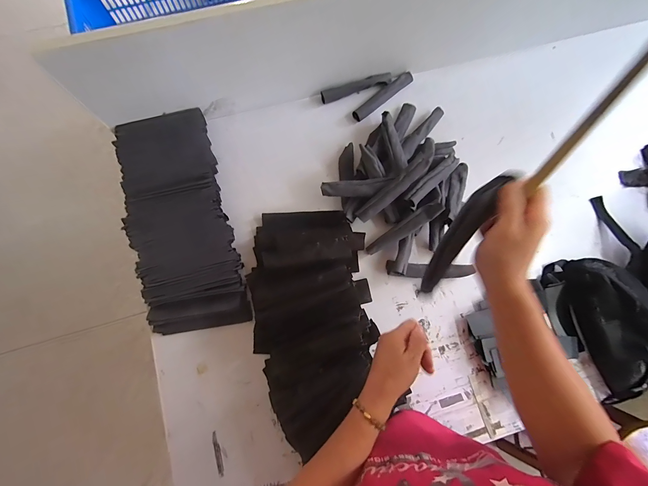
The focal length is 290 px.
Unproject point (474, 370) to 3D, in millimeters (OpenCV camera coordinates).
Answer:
(322, 272, 623)

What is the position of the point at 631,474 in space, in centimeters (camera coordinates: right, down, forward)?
(27.7, 20.8, 26.1)

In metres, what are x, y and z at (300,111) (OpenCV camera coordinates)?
(-0.059, -0.333, 0.737)

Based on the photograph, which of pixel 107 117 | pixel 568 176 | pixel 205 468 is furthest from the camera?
pixel 568 176

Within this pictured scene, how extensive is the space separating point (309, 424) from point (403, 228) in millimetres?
438

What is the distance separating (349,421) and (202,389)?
0.369m

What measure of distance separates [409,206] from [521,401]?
393 millimetres

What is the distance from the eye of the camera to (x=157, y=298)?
599 millimetres

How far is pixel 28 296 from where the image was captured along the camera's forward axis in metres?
1.579

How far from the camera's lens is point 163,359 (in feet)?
1.969

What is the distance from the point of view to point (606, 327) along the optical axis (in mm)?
614

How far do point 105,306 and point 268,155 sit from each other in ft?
6.315

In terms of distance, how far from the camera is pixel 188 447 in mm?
572

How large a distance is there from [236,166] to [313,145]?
198 millimetres

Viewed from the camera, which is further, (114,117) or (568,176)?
(568,176)

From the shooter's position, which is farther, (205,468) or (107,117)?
(107,117)

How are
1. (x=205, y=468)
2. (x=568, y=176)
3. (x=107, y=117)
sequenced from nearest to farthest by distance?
1. (x=205, y=468)
2. (x=107, y=117)
3. (x=568, y=176)

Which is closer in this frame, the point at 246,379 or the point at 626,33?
the point at 246,379

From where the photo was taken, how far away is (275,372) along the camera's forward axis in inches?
22.74

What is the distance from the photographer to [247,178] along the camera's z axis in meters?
0.705

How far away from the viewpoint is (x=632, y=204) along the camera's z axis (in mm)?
721

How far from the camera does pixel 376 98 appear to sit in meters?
0.753

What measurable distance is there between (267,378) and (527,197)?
21.40 inches
